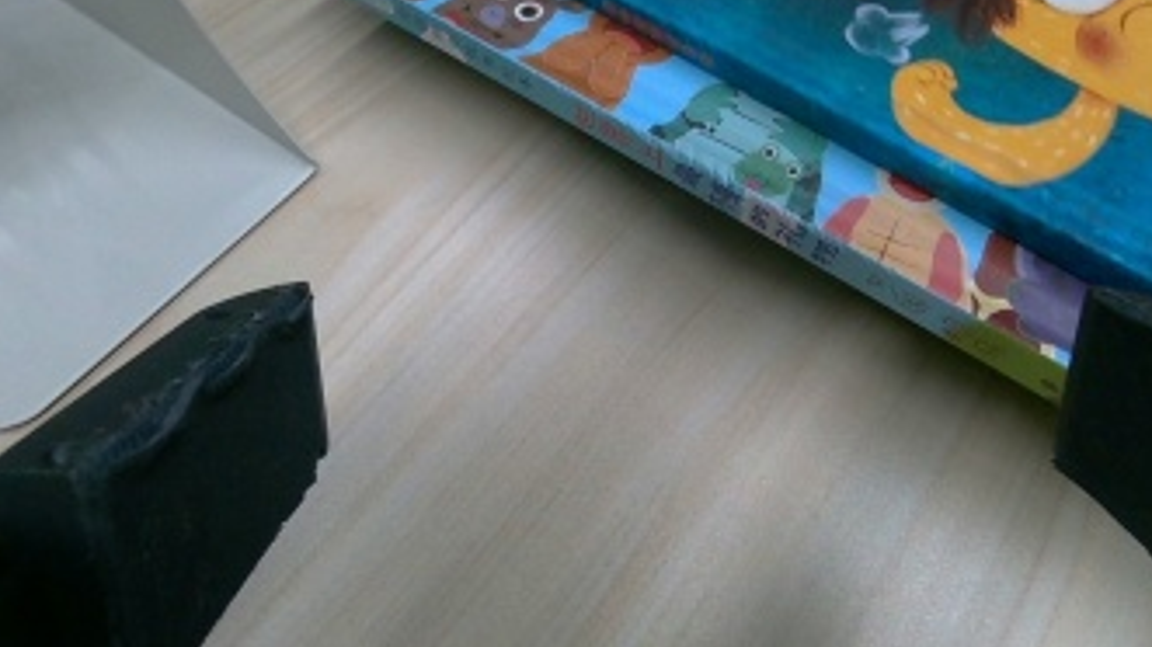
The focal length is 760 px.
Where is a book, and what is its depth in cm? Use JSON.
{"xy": [837, 210], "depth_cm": 13.7}
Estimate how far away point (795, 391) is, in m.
0.155
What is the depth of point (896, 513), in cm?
14.3
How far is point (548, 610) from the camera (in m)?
0.134
